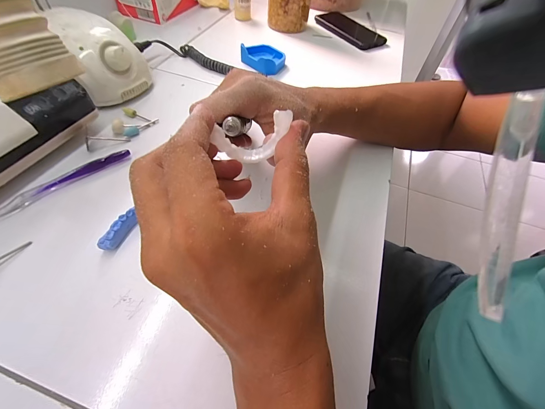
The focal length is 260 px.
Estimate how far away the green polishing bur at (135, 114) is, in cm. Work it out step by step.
Edges: (122, 109), (151, 120)
Physical size ≈ 4.2 cm
Size in the image = sqrt((151 - 122)^2 + (120 - 109)^2) = 31 px
Depth = focal length * physical size / size in the image = 260 * 4.2 / 31 = 35.2 cm
